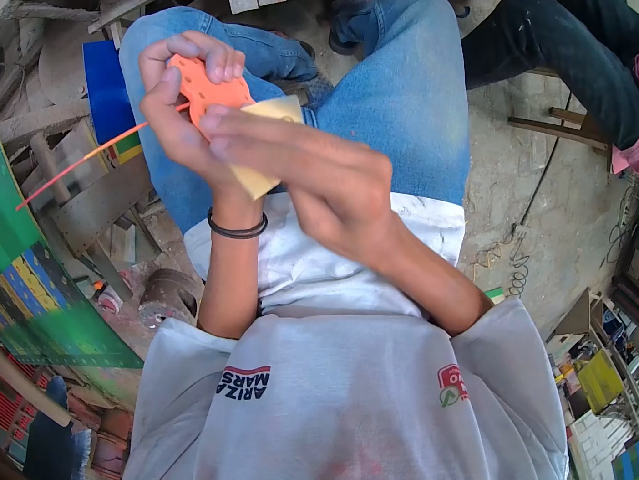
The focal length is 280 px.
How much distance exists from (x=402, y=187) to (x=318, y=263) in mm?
120

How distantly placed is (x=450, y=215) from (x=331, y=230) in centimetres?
20.7

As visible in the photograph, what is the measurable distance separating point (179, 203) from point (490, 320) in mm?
351

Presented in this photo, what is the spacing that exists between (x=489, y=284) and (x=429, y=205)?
3.812 ft

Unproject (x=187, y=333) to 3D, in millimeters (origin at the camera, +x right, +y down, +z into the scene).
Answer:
(-134, 95, 251)

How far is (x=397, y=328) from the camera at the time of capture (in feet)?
0.819

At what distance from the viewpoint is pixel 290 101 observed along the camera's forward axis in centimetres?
14.5

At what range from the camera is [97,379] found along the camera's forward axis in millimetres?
1501

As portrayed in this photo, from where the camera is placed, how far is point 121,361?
0.317 meters

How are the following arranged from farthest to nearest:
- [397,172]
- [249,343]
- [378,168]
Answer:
[397,172] → [249,343] → [378,168]

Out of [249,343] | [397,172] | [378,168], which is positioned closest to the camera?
[378,168]

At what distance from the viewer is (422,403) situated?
182 millimetres

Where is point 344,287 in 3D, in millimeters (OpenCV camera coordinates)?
(25, 48, 281)

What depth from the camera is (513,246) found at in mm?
1070

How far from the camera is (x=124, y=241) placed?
48.5cm

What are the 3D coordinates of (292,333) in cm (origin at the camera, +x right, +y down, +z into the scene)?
(-2.4, 8.2, 23.5)

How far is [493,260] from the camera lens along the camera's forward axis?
43.72 inches

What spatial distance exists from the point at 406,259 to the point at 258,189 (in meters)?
0.133

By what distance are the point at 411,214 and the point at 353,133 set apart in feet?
0.349

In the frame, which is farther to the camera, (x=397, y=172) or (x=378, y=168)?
(x=397, y=172)

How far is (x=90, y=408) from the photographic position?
188.4 cm
